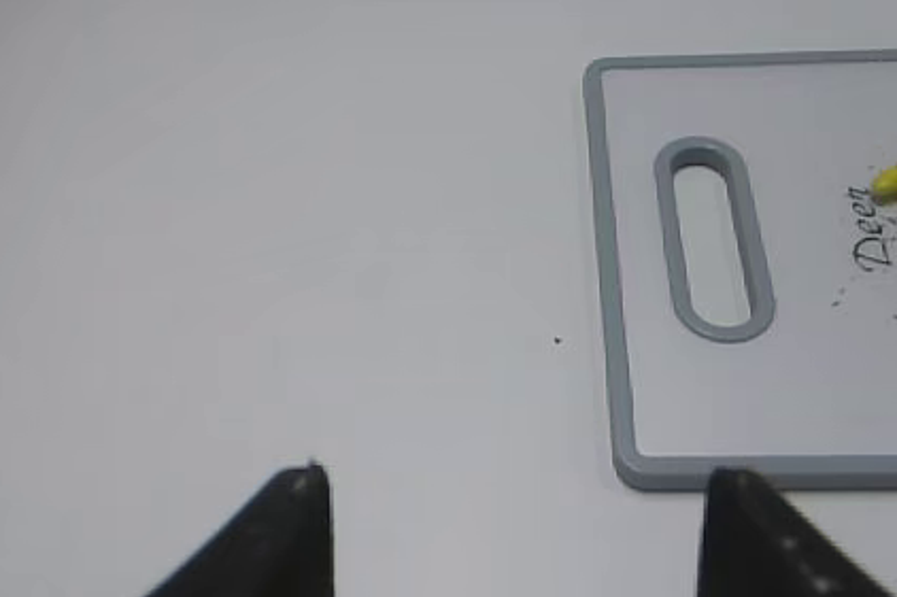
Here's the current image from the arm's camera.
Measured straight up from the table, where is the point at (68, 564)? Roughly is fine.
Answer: 0 centimetres
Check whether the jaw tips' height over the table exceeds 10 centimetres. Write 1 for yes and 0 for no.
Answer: 1
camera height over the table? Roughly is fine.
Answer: 34 centimetres
